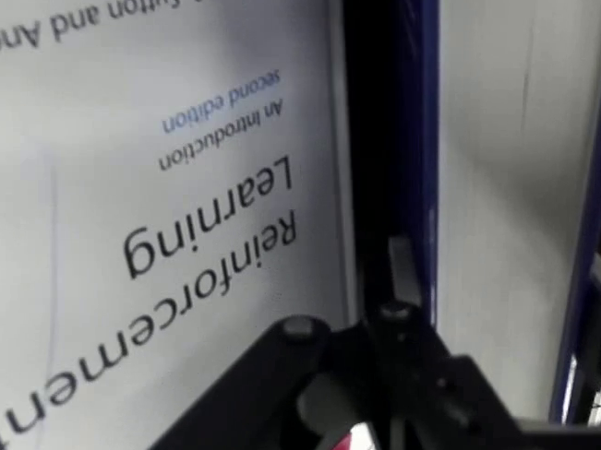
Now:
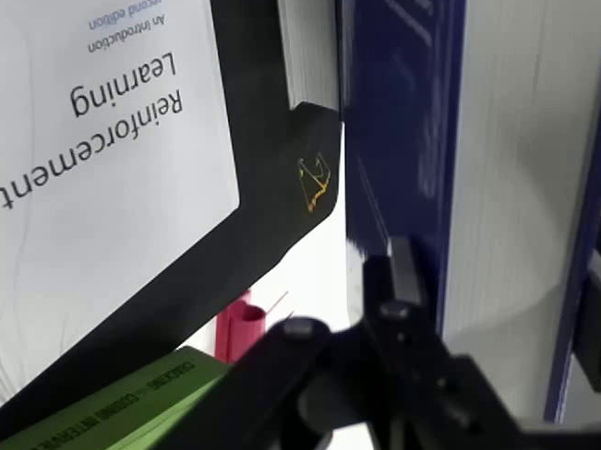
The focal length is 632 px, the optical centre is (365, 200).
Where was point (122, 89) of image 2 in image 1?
[210, 223]
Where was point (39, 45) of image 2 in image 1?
[72, 170]
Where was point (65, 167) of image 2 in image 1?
[107, 363]
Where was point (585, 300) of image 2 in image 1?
on the gripper
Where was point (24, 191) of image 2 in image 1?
[30, 420]
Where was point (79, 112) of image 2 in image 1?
[138, 269]
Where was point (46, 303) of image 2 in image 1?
out of view
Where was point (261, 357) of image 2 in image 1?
on the gripper
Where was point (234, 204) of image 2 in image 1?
hidden
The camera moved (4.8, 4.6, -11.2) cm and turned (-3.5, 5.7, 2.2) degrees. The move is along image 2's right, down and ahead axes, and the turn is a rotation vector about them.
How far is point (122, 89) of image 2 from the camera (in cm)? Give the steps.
Match in image 1: (210, 223)
Lens distortion: small
Corrected for the turn = (210, 223) rotated by (3.5, -5.7, -2.2) degrees = (142, 192)
Parallax in y = 192 - 89 = 103 px
Pixels from centre = 192 - 200 = -8 px
Depth = (focal length * move down - pixels from centre * move ahead) / parallax = (632 * 4.6 - (-8) * (-11.2)) / 103 = (2907.2 - 89.6) / 103 = 2817.6 / 103 = 27.4 cm
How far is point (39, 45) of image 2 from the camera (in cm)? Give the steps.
Match in image 1: (72, 170)
Lens distortion: small
Corrected for the turn = (72, 170) rotated by (3.5, -5.7, -2.2) degrees = (-12, 142)
Parallax in y = 142 - 45 = 97 px
Pixels from centre = 142 - 200 = -58 px
Depth = (focal length * move down - pixels from centre * move ahead) / parallax = (632 * 4.6 - (-58) * (-11.2)) / 97 = (2907.2 - 649.6) / 97 = 2257.6 / 97 = 23.3 cm
